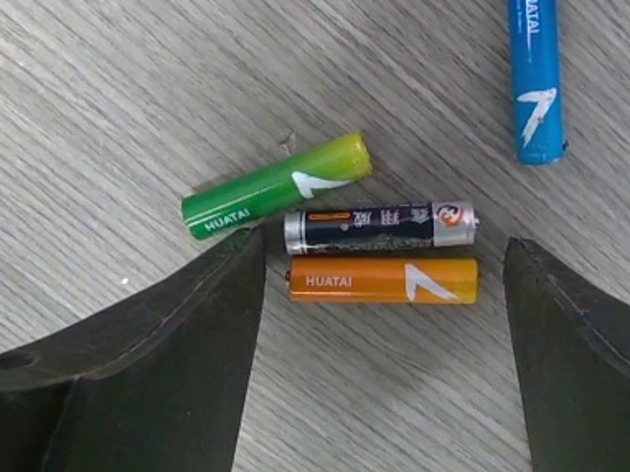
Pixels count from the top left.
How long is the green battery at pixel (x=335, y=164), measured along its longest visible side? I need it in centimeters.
Around 4.3 cm.
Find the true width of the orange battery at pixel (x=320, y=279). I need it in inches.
Around 0.4 in.
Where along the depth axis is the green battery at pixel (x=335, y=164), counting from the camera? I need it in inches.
Around 5.5 in.
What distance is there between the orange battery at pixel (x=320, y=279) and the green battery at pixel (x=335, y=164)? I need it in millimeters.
Around 27 mm.
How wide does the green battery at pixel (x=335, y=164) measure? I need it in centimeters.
Around 1.0 cm.
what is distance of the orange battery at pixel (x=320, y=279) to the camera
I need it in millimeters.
Around 145 mm.
